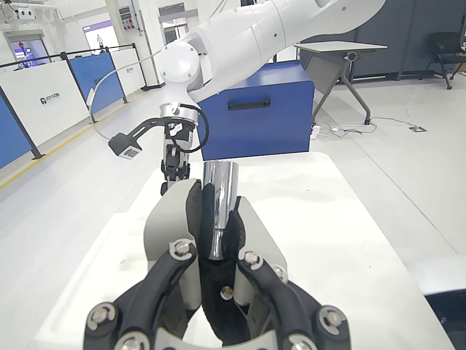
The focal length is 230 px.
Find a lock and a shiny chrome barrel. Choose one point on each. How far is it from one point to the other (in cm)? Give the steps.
Lock: at (221, 184), depth ≈ 12.5 cm
Shiny chrome barrel: at (220, 203), depth ≈ 12.1 cm
Difference across the image ≈ 1.1 cm
Depth difference = 12.5 - 12.1 = 0.4 cm
Total distance = √(difference across the image² + depth difference²) = √(1.1² + 0.4²) = 1.2 cm
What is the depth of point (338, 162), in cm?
186.5
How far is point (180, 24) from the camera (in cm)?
564.3
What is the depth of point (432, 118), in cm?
227.7
